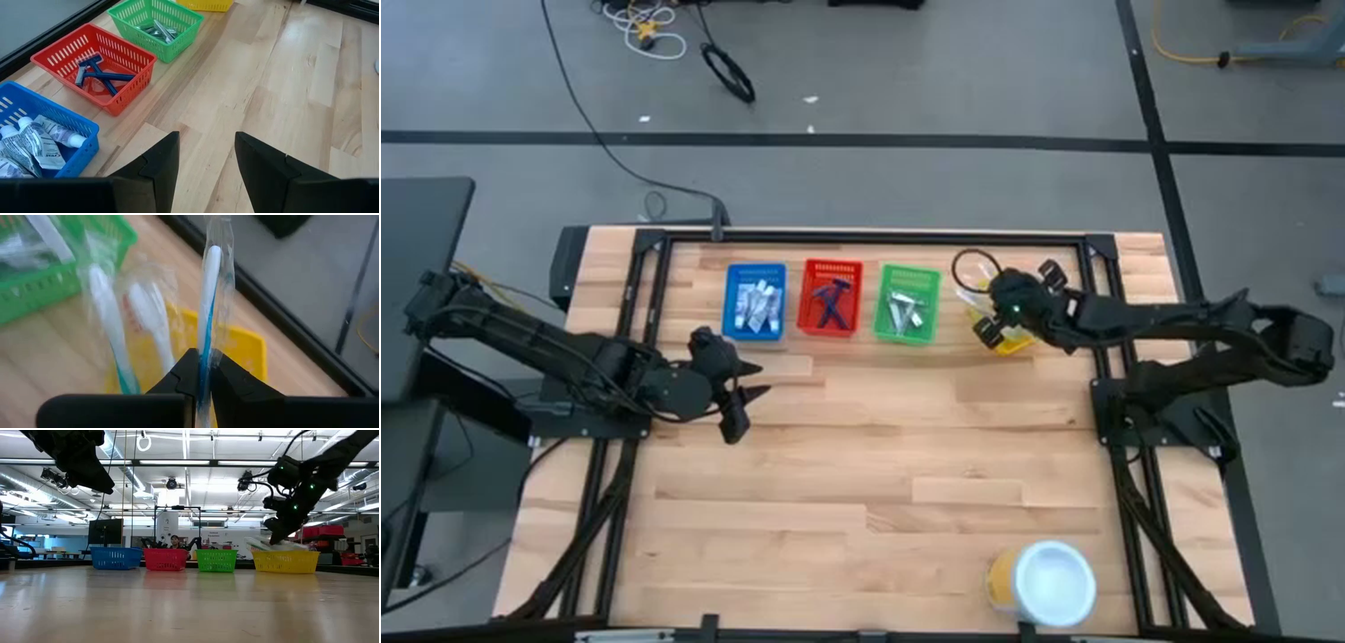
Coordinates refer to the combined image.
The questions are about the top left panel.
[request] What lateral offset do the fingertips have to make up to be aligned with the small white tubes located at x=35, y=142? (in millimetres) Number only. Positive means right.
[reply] -199
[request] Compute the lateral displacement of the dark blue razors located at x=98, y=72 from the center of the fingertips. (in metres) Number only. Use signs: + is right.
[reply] -0.162
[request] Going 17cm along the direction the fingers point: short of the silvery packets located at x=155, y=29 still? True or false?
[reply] True.
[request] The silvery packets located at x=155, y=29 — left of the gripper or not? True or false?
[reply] True.
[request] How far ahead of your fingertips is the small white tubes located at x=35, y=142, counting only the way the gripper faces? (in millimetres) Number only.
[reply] 105
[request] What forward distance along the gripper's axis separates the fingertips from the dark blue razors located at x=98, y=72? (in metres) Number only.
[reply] 0.215
